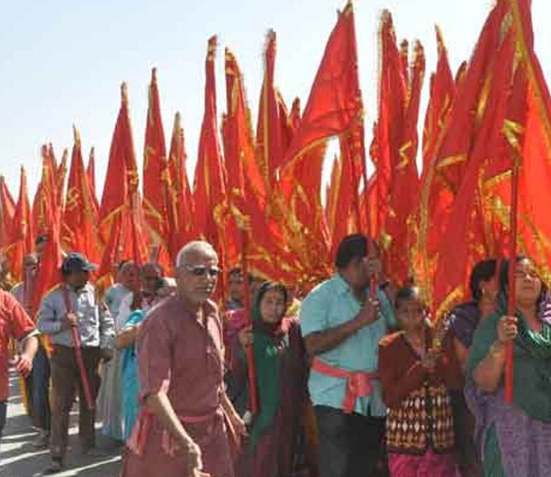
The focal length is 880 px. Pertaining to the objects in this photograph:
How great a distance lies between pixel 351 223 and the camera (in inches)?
262

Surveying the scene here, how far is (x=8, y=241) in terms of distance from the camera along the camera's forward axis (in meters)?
13.2

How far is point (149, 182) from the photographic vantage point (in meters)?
7.96

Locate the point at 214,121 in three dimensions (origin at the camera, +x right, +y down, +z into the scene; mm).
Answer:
(-456, -875, 6630)

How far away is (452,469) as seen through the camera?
4.19 meters

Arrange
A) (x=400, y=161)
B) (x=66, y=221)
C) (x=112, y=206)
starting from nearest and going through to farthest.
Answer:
(x=400, y=161)
(x=112, y=206)
(x=66, y=221)

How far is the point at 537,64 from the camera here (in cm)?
371

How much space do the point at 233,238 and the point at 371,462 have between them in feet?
9.01

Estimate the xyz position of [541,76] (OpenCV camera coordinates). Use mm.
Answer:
(1118, -679, 3681)

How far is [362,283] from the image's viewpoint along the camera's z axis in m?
4.69

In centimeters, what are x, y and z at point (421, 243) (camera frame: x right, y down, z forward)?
(74, 2, 440)

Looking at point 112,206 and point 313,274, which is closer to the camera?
point 313,274

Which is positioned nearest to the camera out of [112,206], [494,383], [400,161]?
[494,383]

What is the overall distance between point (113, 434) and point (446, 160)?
16.4 ft

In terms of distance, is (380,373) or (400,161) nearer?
(380,373)

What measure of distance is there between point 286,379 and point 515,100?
2124 mm

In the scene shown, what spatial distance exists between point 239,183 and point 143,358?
2.53 m

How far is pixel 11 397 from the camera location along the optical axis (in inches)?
488

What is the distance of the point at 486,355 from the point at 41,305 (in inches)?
202

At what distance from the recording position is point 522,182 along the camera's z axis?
12.7 ft

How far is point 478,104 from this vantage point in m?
4.12

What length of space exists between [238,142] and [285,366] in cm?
192

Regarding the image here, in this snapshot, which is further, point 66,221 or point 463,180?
point 66,221
